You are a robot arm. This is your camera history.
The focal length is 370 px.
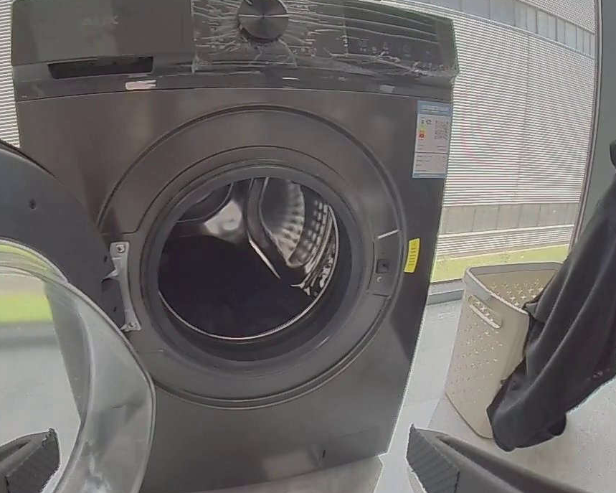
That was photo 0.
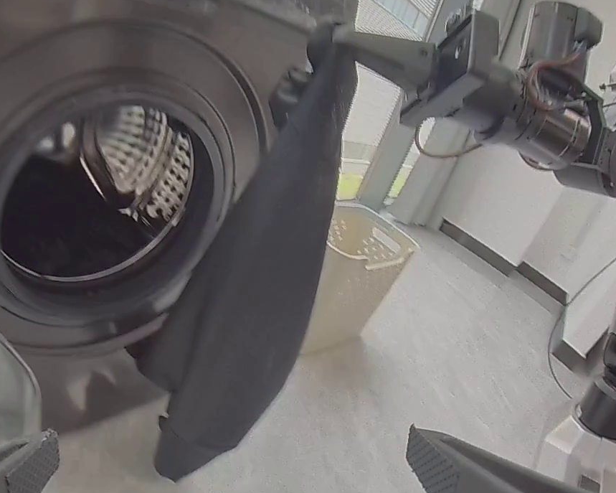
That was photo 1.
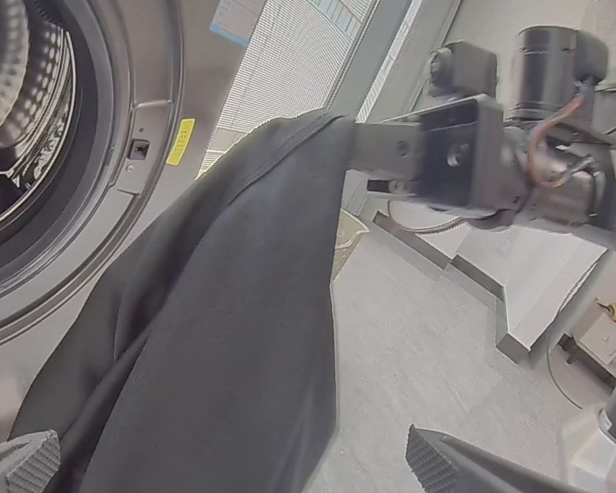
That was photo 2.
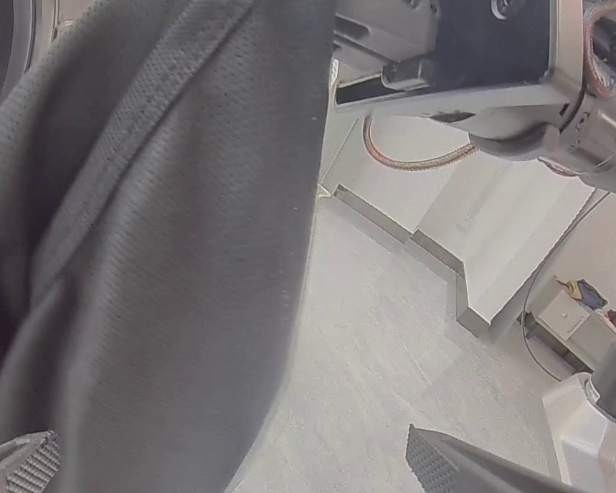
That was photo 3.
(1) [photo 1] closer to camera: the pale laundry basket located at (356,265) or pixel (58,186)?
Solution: Pixel (58,186)
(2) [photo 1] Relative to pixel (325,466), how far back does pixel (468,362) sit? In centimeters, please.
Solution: 60.0 cm
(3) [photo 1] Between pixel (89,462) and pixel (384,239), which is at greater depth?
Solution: Pixel (384,239)
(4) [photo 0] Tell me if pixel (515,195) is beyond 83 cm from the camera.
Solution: Yes
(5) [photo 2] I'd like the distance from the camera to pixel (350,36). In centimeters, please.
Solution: 178.5 cm
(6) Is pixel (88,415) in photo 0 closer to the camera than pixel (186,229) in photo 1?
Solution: Yes
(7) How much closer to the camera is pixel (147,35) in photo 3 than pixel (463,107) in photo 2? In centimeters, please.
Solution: 8.0 cm
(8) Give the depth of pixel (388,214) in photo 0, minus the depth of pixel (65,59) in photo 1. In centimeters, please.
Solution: 29.7 cm
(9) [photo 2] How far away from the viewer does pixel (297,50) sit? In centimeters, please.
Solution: 151.8 cm
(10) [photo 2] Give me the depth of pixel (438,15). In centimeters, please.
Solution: 183.7 cm
